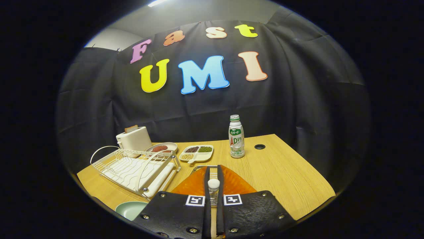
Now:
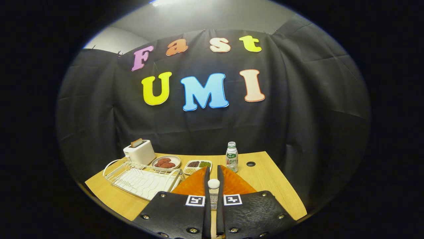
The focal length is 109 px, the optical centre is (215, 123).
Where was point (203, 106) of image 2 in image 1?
[202, 87]
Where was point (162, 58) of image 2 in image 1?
[159, 49]
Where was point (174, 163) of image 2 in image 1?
[170, 150]
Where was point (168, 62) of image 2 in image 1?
[165, 51]
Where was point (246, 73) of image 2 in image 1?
[245, 55]
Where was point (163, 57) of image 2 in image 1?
[161, 48]
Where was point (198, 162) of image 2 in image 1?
[198, 148]
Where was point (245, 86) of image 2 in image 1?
[245, 66]
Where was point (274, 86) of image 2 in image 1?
[275, 66]
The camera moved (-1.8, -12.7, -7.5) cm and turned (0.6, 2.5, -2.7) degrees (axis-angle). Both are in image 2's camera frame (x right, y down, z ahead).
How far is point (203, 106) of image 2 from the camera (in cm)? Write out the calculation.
Same point in image 1: (202, 87)
Lens distortion: too large to triangulate
Depth ~ 75.3 cm
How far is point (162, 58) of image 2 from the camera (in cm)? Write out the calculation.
Same point in image 1: (159, 49)
Lens distortion: too large to triangulate
Depth ~ 67.2 cm
